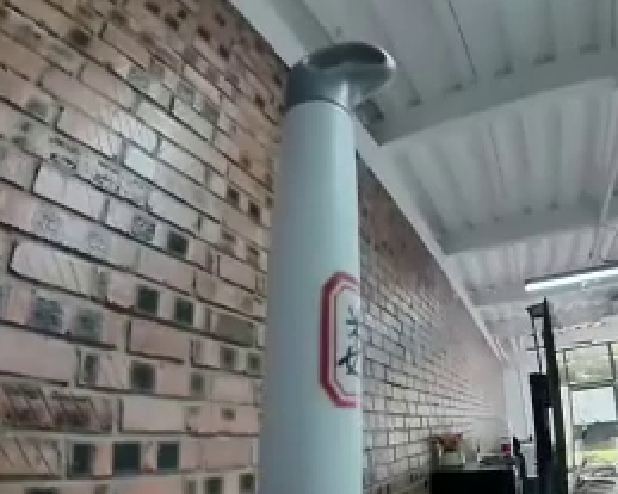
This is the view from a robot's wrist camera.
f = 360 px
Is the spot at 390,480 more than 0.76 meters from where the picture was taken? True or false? True
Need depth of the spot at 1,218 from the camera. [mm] 389 millimeters
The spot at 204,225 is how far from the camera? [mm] 706 millimeters
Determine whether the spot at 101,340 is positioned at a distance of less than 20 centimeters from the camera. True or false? False
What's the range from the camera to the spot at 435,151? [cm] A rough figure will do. 226 centimeters
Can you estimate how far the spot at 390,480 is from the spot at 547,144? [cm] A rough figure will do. 219 centimeters
